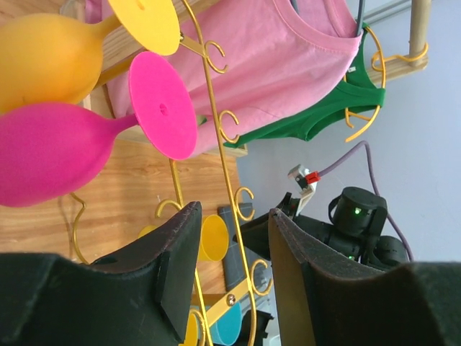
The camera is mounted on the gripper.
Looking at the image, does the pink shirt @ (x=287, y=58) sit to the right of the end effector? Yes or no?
yes
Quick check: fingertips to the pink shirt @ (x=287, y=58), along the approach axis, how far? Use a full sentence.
The forward offset of the pink shirt @ (x=287, y=58) from the gripper's fingertips along the tool axis is 305 mm.
